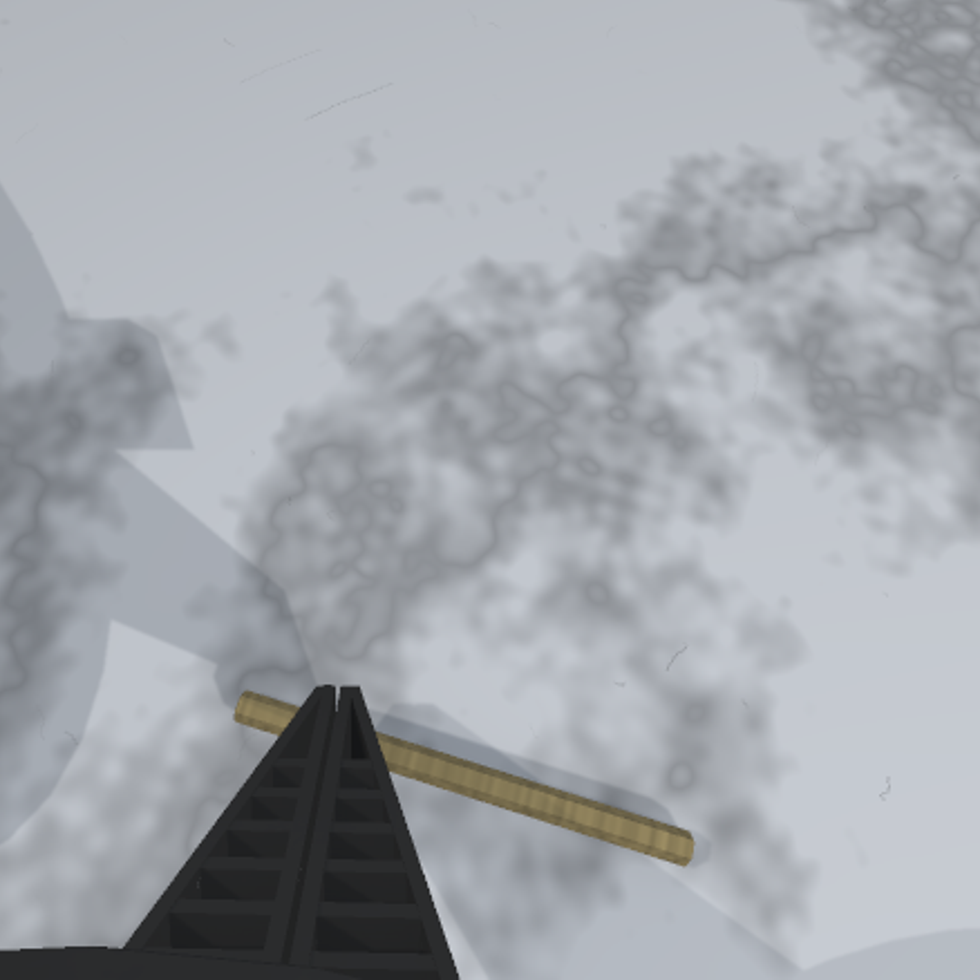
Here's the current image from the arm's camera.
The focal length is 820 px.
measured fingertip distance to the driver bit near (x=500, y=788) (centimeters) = 2.5
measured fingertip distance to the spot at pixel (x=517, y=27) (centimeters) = 14.8
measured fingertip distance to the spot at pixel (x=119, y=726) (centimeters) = 3.3
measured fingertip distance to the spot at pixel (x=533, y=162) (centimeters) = 11.2
